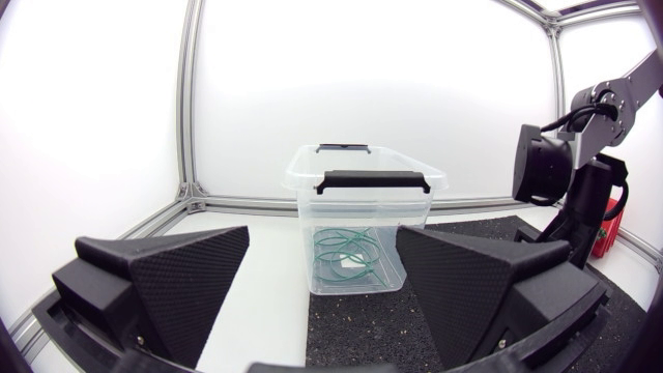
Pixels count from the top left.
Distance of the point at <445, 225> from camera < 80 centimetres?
Yes

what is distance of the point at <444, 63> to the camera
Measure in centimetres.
It's about 56 centimetres away.

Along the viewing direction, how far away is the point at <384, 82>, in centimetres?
58 centimetres.

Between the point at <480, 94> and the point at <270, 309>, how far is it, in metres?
I'd say 0.76 metres.

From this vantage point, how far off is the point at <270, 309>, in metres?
It's about 0.27 metres away.

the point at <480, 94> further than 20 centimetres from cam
Yes

